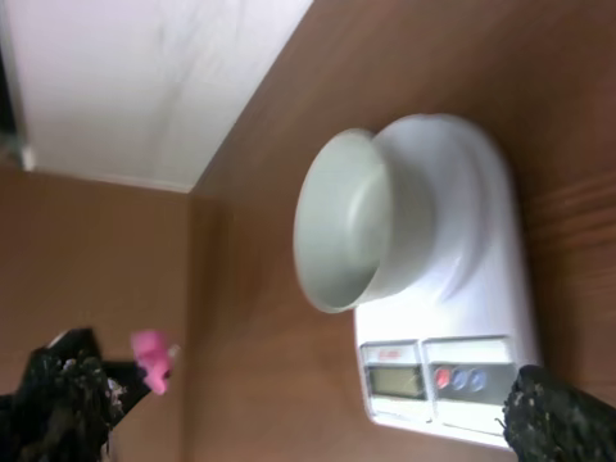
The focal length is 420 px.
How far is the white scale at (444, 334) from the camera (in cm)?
27.4
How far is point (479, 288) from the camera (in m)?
0.248
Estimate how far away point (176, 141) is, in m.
0.889
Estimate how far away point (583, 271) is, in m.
0.219
